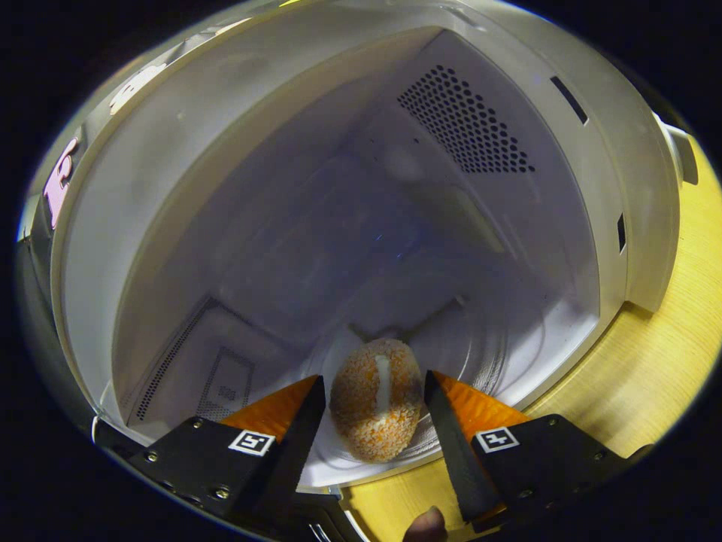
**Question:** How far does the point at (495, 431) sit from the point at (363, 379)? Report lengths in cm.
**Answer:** Roughly 7.4cm.

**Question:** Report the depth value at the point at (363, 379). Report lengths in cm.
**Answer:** Roughly 11.5cm.

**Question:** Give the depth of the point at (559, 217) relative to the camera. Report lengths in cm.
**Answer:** Roughly 7.4cm.

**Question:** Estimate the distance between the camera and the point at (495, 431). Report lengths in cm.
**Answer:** Roughly 5.6cm.

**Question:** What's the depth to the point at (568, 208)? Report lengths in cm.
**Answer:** Roughly 6.5cm.

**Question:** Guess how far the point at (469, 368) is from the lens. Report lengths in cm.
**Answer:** Roughly 13.9cm.

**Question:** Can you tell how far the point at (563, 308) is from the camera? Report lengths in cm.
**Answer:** Roughly 11.2cm.

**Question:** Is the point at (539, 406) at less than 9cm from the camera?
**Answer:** No.

